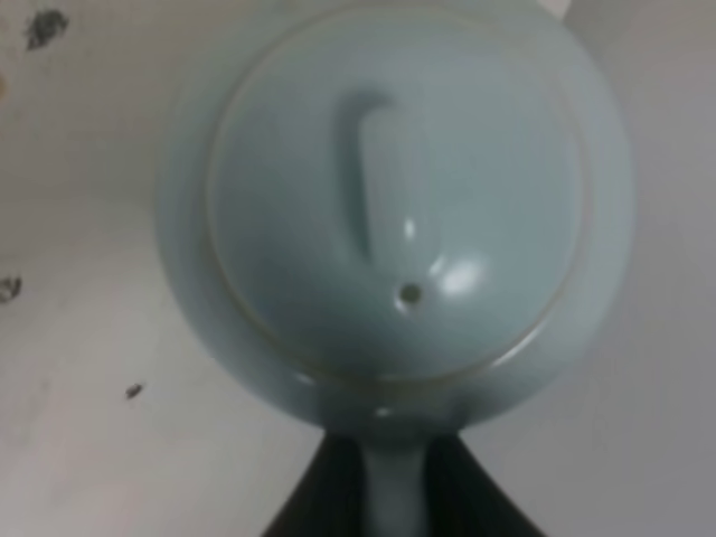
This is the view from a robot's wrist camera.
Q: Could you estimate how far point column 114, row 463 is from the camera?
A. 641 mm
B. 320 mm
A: B.
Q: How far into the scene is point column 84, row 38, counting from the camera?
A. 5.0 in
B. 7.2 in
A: B.
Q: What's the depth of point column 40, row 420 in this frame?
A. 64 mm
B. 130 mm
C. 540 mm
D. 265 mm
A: D.
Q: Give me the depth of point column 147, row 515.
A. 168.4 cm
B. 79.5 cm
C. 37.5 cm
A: C.
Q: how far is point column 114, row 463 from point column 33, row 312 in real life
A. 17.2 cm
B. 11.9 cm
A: B.
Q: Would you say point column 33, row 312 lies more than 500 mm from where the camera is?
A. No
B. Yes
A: A.
